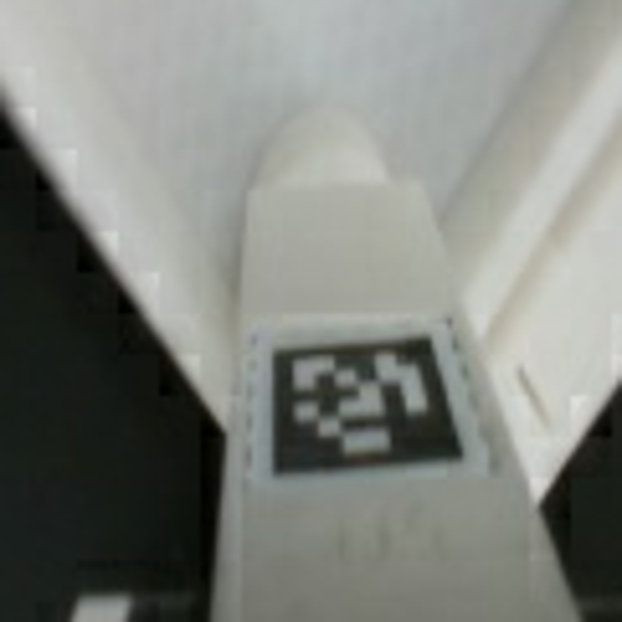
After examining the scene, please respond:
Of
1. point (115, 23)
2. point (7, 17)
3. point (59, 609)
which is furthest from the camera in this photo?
point (59, 609)

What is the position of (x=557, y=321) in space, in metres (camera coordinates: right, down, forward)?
(0.049, 0.001, 0.160)

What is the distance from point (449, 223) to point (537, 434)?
0.033 m

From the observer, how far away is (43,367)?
0.607ft

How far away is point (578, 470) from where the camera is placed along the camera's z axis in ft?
0.657

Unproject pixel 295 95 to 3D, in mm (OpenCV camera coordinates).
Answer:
(-3, -27, 176)

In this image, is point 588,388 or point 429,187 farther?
point 429,187

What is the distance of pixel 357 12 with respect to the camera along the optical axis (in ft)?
0.571

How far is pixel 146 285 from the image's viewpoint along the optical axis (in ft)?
0.502

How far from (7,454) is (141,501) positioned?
0.099 feet

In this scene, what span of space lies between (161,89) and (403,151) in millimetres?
54

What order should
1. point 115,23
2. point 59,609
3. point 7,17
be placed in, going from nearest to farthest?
point 7,17 < point 115,23 < point 59,609

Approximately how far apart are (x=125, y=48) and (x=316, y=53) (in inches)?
1.59

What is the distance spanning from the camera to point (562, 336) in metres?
0.161

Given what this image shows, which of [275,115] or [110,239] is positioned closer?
[110,239]

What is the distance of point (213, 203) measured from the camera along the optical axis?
179 mm

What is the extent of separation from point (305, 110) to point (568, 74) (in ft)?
0.182

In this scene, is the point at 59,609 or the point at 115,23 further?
the point at 59,609

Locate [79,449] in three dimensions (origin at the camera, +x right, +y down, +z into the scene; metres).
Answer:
(-0.053, 0.018, 0.189)

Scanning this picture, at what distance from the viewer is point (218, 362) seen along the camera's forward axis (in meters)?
0.159

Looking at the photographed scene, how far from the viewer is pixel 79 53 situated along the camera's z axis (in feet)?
0.555

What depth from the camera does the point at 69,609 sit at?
0.197 m

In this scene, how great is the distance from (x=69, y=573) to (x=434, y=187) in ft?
0.325
